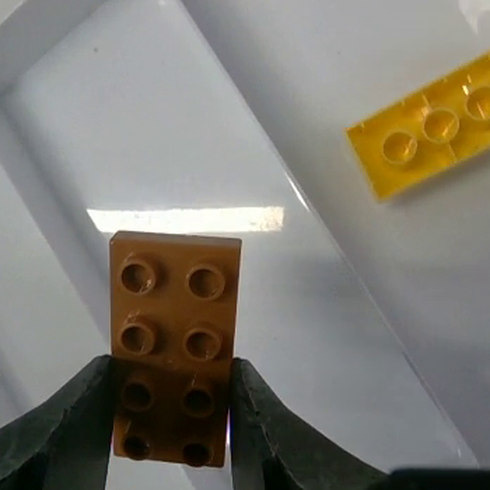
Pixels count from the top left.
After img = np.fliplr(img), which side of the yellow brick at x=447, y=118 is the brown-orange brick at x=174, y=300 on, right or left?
right

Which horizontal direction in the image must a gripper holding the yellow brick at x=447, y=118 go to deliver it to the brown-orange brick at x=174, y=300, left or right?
left

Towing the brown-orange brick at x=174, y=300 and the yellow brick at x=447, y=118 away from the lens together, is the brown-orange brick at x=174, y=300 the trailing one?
yes

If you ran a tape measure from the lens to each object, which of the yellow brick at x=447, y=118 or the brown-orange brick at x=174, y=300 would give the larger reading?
the yellow brick

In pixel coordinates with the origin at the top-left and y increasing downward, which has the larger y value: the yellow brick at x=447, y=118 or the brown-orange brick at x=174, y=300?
the brown-orange brick

